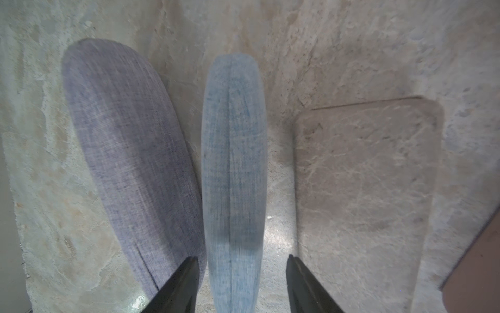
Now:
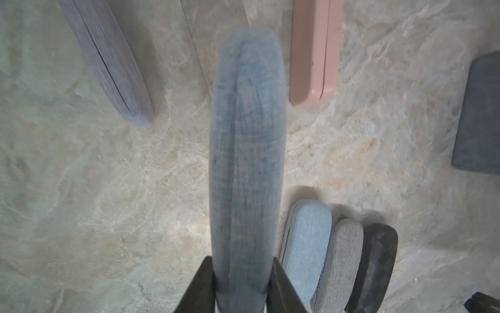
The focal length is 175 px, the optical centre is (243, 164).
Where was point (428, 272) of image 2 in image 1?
out of view
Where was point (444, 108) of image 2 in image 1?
out of view
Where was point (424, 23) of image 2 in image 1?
out of view
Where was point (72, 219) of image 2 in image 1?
[111, 301]
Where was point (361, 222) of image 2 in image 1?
out of view
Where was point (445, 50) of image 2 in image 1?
out of view
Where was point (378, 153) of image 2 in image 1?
out of view
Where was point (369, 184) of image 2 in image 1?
out of view
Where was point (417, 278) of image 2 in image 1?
out of view
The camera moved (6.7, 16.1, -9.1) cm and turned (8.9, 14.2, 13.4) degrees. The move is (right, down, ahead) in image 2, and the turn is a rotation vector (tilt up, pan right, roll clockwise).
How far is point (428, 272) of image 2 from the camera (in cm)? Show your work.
In image 1: out of view, so can't triangulate
Depth ~ 32.3 cm
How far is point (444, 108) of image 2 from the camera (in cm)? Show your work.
In image 1: out of view, so can't triangulate
Depth ~ 27.5 cm
